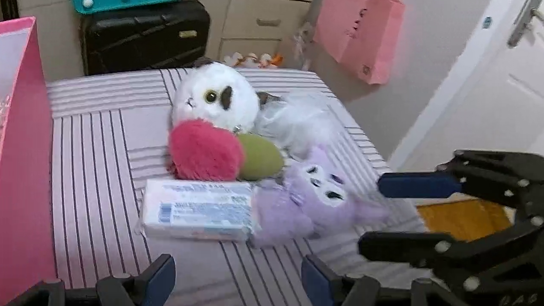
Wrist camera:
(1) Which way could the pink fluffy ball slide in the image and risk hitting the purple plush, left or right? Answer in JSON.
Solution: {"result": "right"}
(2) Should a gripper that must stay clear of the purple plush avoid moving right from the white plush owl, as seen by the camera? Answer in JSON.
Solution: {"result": "yes"}
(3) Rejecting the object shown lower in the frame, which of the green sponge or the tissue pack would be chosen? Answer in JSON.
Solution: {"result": "the green sponge"}
